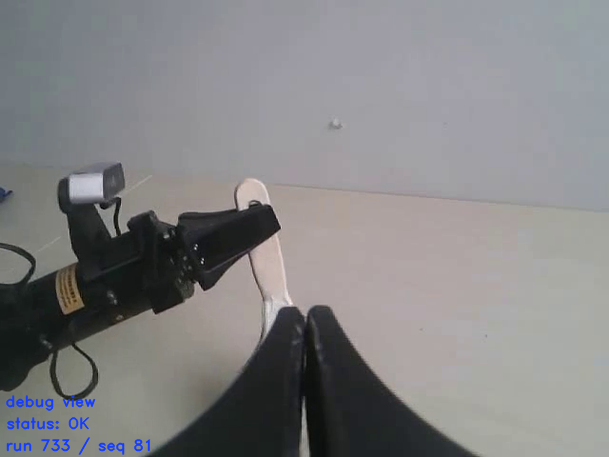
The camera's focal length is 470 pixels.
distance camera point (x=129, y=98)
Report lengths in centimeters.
90.1
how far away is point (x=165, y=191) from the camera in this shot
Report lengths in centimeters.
93.3
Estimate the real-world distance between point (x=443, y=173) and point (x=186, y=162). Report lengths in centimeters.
50.1
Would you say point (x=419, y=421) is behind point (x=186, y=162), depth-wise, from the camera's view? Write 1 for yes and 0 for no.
0
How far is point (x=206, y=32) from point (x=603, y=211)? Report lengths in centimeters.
62.1
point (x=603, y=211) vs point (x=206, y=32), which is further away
point (x=206, y=32)
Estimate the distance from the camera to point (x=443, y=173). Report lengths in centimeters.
69.1
